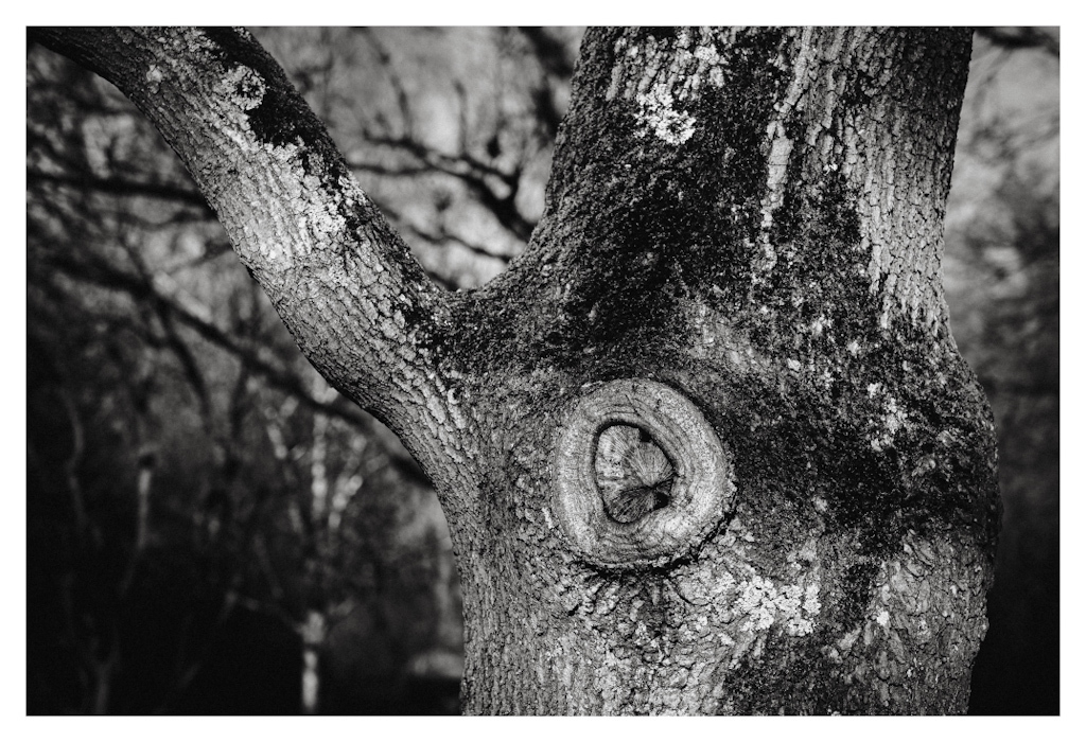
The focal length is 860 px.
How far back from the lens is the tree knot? 56.9 centimetres
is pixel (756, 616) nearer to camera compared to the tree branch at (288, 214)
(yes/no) Yes
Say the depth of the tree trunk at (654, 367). 57.8 centimetres
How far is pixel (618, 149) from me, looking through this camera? 62.2 centimetres
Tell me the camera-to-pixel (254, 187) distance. 64.3 centimetres
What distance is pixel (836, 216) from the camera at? 59.3 centimetres
